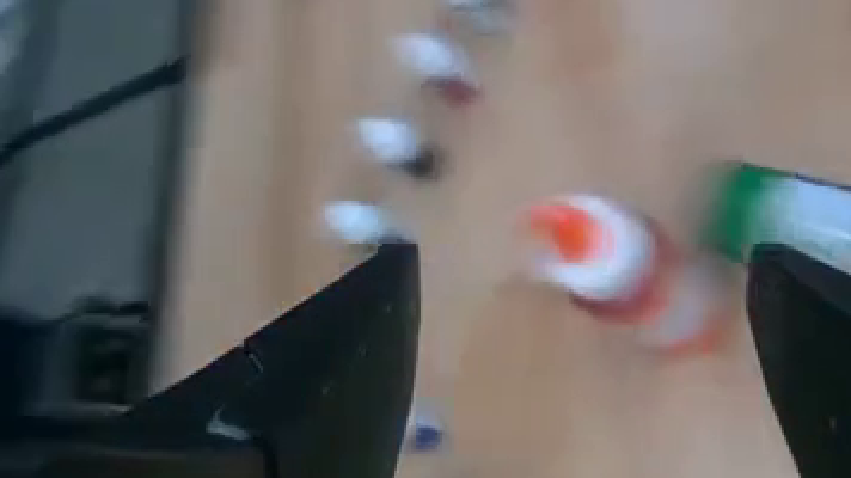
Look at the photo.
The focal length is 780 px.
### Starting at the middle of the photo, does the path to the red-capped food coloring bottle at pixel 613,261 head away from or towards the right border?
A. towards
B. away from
A

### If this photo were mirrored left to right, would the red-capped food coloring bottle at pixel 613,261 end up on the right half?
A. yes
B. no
B

